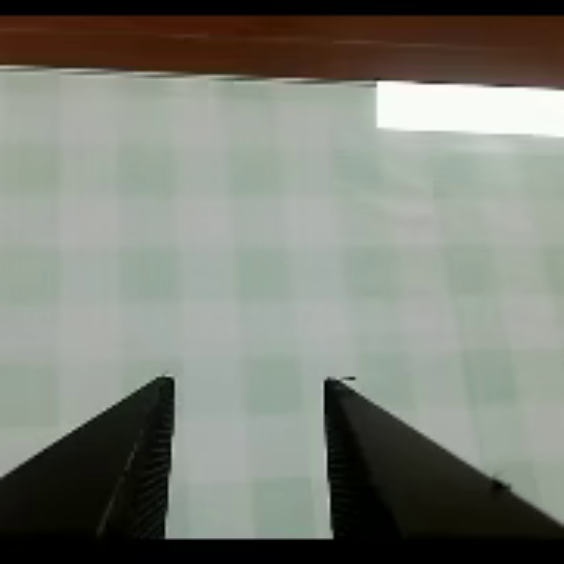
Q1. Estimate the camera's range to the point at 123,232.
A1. Approximately 19.8 inches.

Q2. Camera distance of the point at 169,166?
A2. Approximately 20.7 inches.

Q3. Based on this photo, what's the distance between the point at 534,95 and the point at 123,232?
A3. Approximately 13.9 inches.

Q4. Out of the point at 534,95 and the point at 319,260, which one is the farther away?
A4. The point at 534,95.

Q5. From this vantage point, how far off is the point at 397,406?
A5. Approximately 19.6 inches.

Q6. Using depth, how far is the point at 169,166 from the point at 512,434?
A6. Approximately 11.8 inches.

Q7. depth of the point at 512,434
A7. Approximately 20.0 inches.

